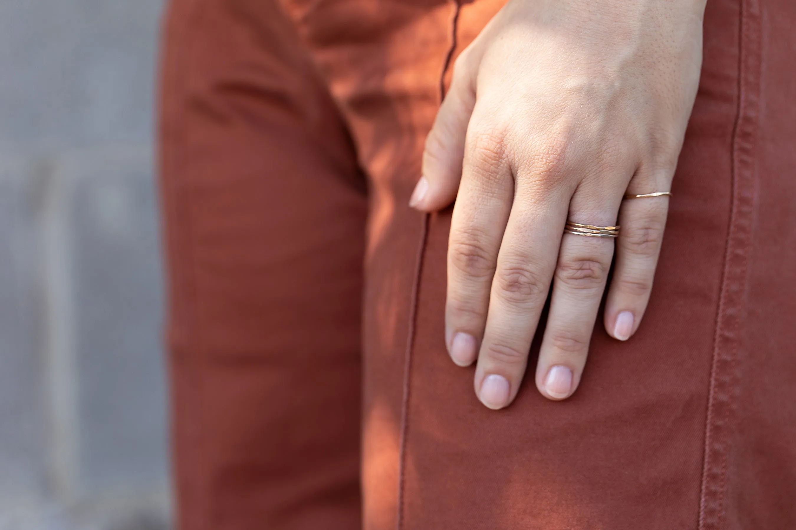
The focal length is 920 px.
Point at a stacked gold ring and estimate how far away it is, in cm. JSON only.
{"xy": [591, 230], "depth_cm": 31.5}
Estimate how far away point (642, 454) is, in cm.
31.3
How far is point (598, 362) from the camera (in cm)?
32.5
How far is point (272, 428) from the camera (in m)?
0.453
